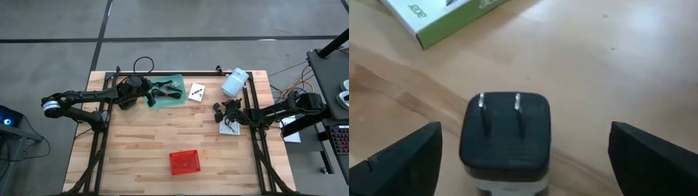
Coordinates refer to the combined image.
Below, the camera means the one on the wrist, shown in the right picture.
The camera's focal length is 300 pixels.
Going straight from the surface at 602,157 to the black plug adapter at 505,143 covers 5 centimeters.
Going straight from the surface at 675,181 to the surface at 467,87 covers 11 centimeters.
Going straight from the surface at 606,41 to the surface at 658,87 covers 4 centimeters.
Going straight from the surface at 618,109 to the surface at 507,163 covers 7 centimeters.
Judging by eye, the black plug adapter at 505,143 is 10 centimeters from the camera.
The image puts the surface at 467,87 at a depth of 16 centimeters.
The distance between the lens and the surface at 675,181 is 8 centimeters.
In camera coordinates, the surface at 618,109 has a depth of 15 centimeters.
